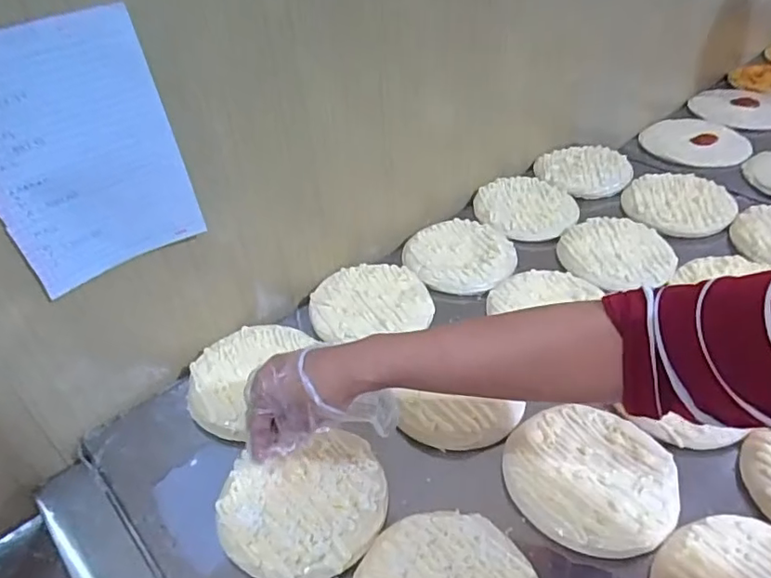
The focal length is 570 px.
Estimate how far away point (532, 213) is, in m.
0.83
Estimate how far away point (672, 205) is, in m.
0.81
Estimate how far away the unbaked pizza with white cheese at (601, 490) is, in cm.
51.0
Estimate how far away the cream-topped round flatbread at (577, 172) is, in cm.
89.8
